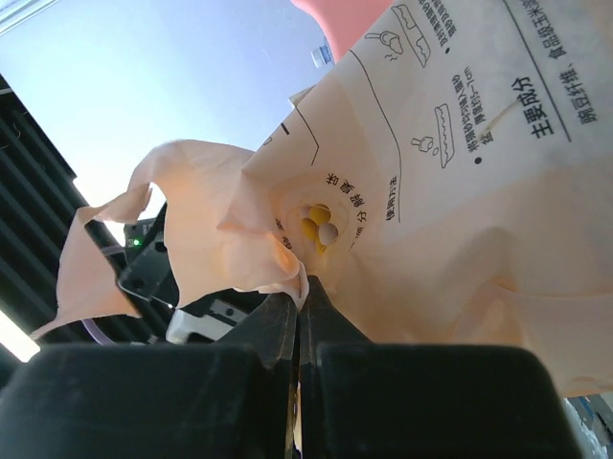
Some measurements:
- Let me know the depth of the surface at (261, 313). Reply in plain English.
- Roughly 3.7in from the viewpoint.
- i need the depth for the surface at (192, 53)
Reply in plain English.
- 35.1in or so.
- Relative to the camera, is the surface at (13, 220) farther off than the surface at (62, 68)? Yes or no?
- Yes.
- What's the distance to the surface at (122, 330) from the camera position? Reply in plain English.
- Looks like 84.6in.
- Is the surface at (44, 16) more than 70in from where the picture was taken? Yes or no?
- No.
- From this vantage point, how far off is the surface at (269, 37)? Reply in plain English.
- 34.2in or so.
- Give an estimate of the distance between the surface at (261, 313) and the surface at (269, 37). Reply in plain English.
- Estimated: 35.7in.
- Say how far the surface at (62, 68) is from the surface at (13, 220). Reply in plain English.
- They're about 58.2in apart.
